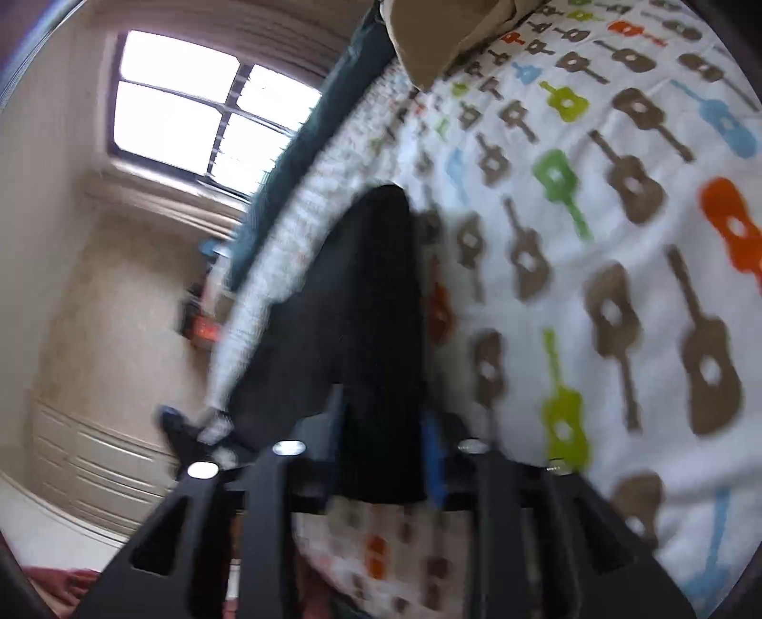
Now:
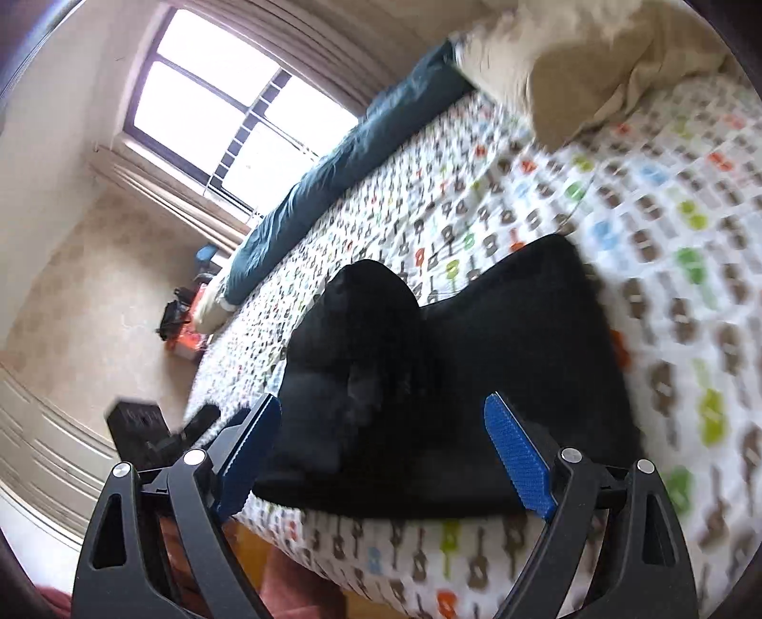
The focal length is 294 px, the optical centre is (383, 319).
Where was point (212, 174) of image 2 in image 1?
[204, 173]
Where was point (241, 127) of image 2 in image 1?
[220, 124]
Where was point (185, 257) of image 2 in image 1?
[194, 255]
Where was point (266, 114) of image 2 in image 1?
[241, 107]
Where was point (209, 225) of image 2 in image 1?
[211, 221]
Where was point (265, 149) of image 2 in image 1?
[248, 139]
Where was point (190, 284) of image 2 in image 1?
[200, 280]
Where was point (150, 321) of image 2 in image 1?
[170, 322]
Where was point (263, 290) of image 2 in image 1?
[253, 274]
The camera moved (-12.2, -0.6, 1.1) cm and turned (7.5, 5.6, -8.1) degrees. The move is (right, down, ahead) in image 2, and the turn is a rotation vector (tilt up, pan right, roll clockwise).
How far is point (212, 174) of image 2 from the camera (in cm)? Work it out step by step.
Same point in image 1: (204, 173)
Lens distortion: too large to triangulate
Estimated depth ≈ 171.8 cm
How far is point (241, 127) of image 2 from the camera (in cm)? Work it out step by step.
Same point in image 1: (220, 124)
Lens distortion: too large to triangulate
Estimated depth ≈ 143.4 cm
